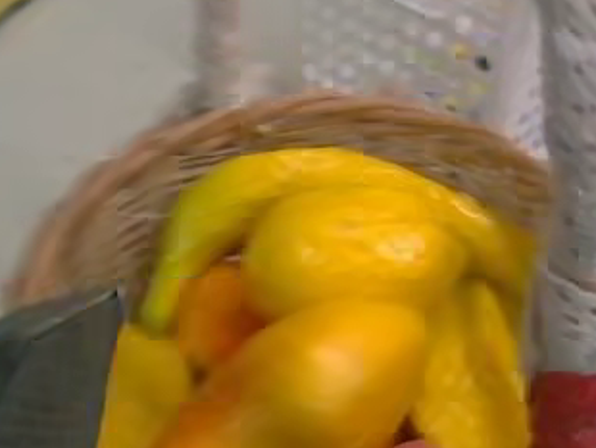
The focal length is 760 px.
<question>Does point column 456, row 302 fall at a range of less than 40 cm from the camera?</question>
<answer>Yes.</answer>
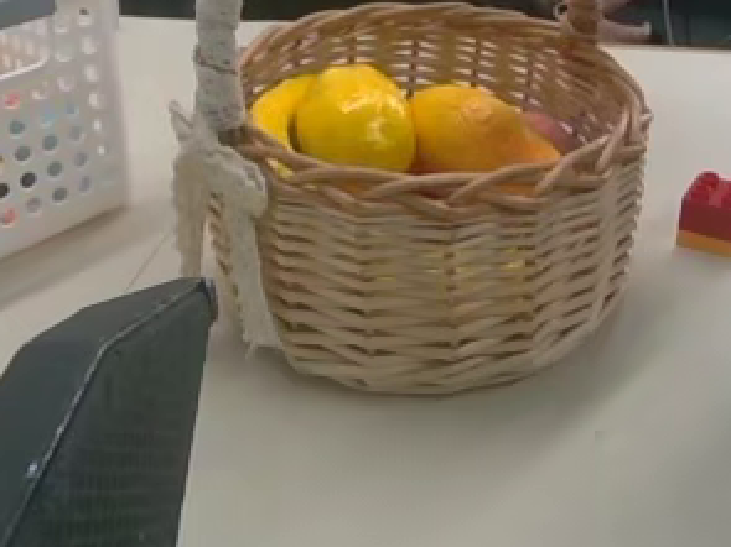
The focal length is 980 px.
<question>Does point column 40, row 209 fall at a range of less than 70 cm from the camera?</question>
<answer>Yes.</answer>
